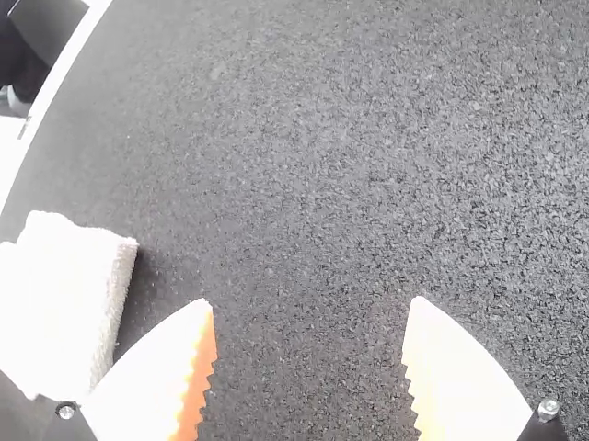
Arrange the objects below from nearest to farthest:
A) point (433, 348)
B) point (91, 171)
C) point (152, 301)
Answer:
point (433, 348)
point (152, 301)
point (91, 171)

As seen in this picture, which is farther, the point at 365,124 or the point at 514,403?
the point at 365,124

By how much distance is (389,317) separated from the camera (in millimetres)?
185

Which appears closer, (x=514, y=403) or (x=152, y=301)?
(x=514, y=403)

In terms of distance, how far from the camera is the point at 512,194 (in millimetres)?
171

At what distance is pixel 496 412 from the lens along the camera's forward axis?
92 millimetres

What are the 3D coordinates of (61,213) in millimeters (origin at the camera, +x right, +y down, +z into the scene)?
(-221, -15, 421)

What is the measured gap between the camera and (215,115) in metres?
0.308

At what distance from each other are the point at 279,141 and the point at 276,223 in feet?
0.154

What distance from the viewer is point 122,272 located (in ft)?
0.958

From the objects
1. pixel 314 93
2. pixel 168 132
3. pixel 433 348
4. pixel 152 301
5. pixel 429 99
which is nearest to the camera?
pixel 433 348

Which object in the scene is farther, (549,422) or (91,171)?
(91,171)

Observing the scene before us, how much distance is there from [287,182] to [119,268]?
0.120 m

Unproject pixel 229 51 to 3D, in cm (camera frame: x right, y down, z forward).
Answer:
(-4.9, -12.3, 33.0)

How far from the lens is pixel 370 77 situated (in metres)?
0.236

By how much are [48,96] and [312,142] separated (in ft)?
2.010

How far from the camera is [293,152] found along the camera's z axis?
0.823ft

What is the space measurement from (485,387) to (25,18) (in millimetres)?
1667

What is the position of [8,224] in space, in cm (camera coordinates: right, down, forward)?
(-36.7, -0.7, 53.9)

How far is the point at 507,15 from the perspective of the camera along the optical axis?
197 millimetres

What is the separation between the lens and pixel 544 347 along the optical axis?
0.144m

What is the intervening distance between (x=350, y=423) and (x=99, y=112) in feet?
1.287

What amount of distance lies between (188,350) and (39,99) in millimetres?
785
